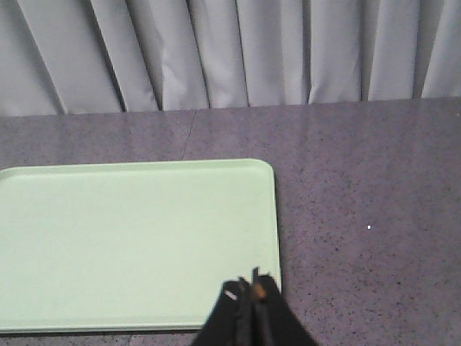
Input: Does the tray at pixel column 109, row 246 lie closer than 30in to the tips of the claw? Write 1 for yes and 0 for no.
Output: 1
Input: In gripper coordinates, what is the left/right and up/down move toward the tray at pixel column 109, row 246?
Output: left by 5.6in, down by 5.3in
